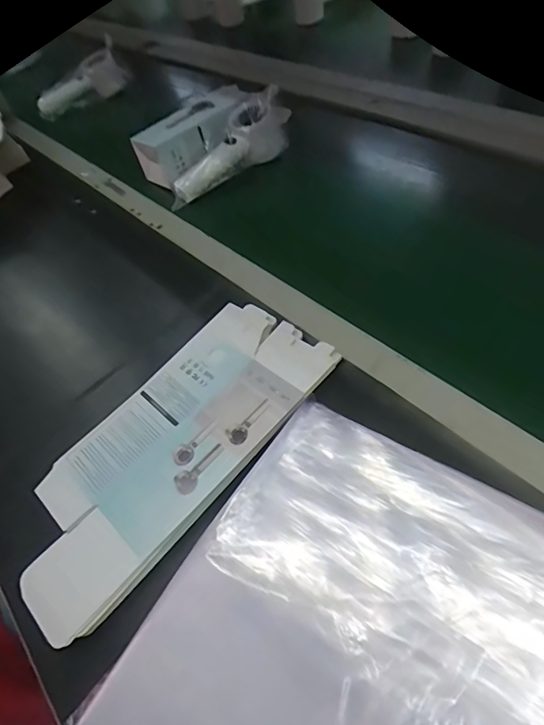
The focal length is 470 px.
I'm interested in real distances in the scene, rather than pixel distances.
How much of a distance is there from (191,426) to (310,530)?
0.414 ft

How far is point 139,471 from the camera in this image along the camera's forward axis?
35.3 cm

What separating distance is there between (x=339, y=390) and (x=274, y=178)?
358 millimetres

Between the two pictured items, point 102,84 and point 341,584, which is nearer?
point 341,584

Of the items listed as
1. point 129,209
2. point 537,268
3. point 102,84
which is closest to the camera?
point 537,268

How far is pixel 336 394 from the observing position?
0.37 m

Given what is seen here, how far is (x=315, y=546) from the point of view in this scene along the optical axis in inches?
11.07

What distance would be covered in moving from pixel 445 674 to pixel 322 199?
0.58 m

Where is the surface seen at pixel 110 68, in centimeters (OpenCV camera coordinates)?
(-28.7, -52.3, 83.3)

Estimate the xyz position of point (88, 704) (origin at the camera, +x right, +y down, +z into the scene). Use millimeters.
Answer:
(-108, 202, 277)

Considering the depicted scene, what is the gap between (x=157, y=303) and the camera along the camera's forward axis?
1.777 ft

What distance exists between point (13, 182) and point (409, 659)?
2.525 feet

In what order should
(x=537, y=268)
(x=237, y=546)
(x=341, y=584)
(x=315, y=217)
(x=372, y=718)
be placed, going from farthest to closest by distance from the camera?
(x=315, y=217) → (x=537, y=268) → (x=237, y=546) → (x=341, y=584) → (x=372, y=718)

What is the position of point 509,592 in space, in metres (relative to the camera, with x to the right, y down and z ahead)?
(0.124, 0.121, 0.245)

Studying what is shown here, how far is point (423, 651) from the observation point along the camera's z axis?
0.23m

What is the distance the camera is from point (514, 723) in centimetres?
21.1

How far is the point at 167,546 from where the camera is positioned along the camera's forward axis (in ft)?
1.05

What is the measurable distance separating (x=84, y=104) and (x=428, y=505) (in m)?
0.87

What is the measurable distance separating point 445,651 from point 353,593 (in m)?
0.05

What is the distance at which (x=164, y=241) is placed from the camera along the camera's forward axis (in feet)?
1.77

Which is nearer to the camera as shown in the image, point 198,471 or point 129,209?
point 198,471

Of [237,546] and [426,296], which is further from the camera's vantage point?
[426,296]

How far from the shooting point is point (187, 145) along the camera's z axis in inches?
23.26
